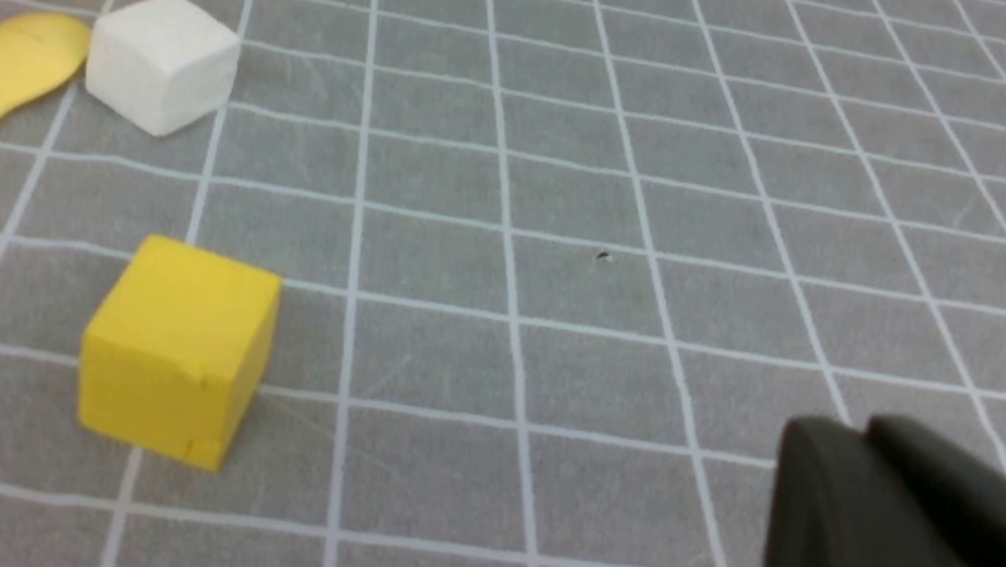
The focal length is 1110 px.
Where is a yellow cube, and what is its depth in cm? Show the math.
Location: (179, 339)
Edge pixels: (141, 445), (208, 252)
Size in the image = √((208 - 141)² + (445 - 252)²) = 204 px
Actual size ≈ 4.8 cm
Depth = focal length × actual size / size in the image = 1110 × 4.8 / 204 = 26.1 cm
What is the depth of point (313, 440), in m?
0.280
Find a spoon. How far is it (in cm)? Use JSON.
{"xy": [22, 56], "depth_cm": 35.0}
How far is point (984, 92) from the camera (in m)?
0.490
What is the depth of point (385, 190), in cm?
35.8
